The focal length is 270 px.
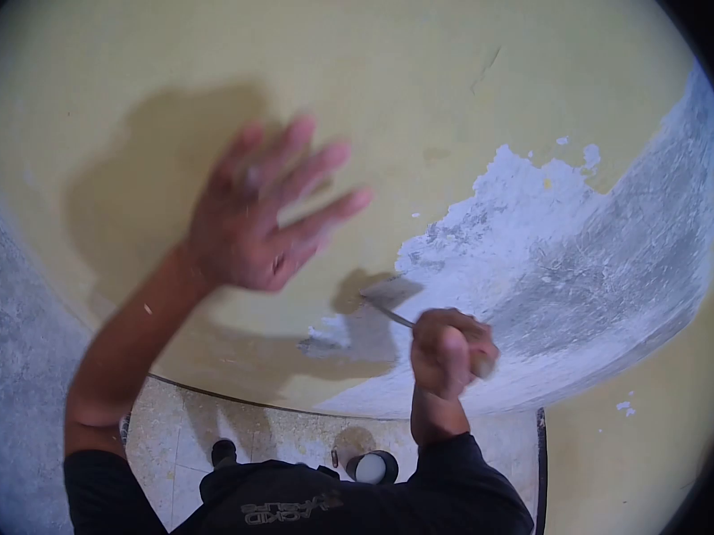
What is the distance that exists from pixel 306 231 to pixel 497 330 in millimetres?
396

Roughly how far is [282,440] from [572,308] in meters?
1.37

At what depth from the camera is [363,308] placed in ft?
1.19

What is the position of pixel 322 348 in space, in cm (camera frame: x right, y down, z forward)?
(-6.2, 14.8, 48.5)

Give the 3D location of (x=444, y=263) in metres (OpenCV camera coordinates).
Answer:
(0.095, -0.004, 0.287)

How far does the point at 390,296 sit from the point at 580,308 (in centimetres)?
37.4

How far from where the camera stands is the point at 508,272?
0.969 ft

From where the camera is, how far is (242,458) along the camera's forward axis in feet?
3.44

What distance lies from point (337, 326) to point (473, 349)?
24.7 centimetres

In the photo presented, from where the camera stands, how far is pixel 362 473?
1028mm

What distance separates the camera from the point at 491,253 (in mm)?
269

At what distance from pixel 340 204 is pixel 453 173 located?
0.10 meters

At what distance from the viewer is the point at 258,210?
164 millimetres

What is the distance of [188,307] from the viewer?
8.12 inches

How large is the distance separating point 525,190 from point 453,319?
131 millimetres

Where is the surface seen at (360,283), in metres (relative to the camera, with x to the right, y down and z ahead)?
(0.004, 0.019, 0.319)

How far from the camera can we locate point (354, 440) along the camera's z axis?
1.30m

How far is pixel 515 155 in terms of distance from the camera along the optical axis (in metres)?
0.18
